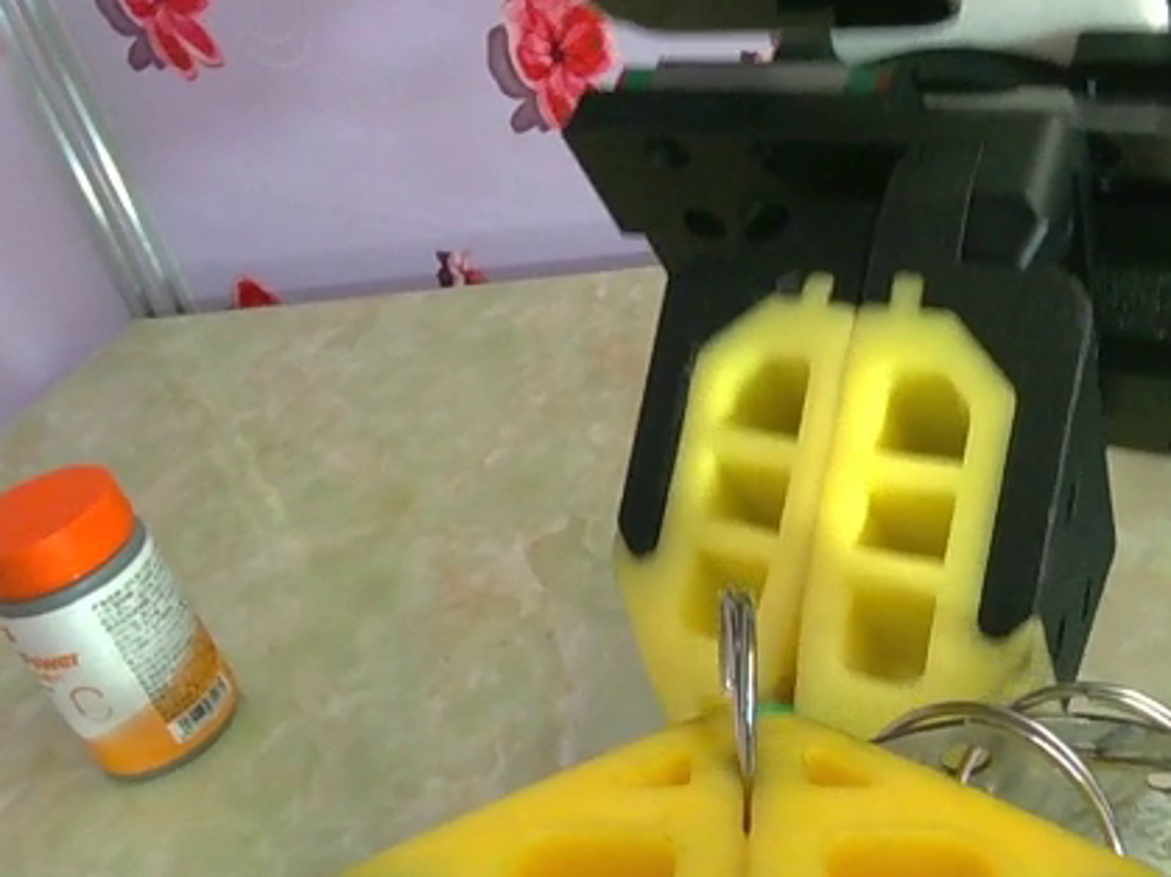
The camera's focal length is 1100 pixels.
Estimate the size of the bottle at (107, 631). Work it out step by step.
True span: about 11.6 cm
Opposite edges: (14, 486), (189, 759)
Span in pixels = sqrt((189 - 14)^2 + (759 - 486)^2) = 324 px
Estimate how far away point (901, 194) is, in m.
0.127
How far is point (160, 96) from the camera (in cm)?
77.2
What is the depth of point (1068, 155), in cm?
12.6
